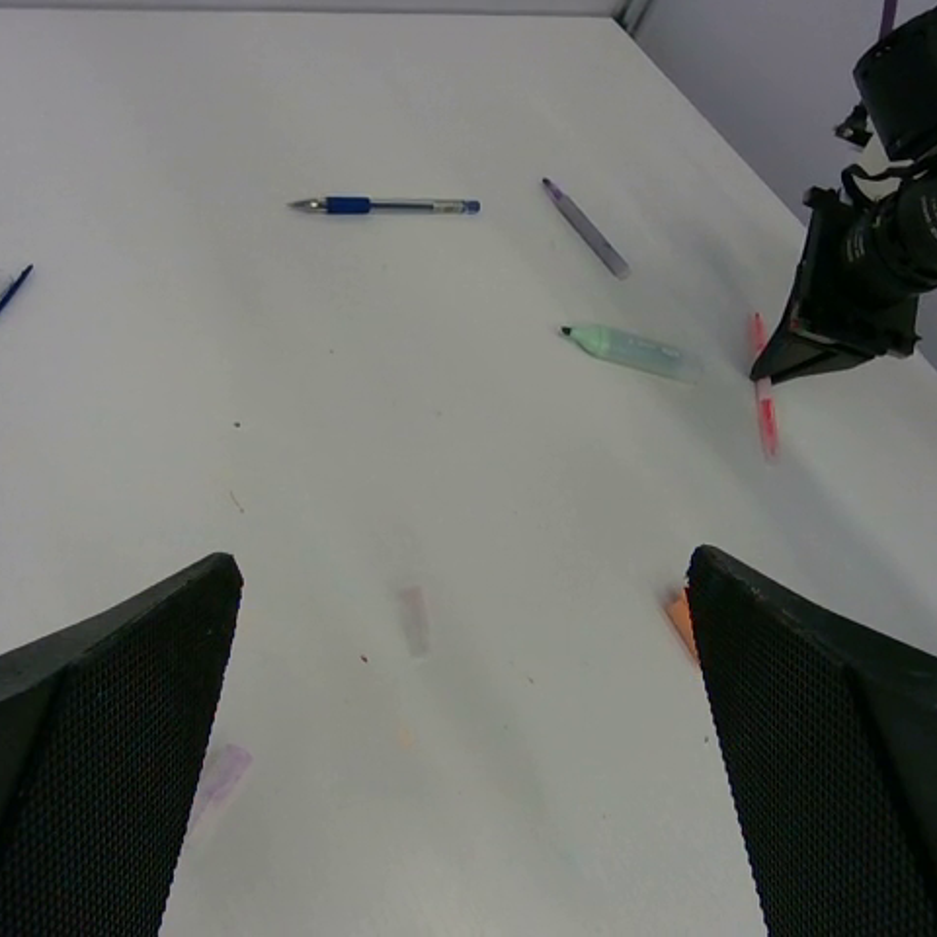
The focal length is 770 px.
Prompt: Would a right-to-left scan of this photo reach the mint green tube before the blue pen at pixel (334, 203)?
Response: Yes

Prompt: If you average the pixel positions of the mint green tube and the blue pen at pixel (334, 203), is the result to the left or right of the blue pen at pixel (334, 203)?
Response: Right

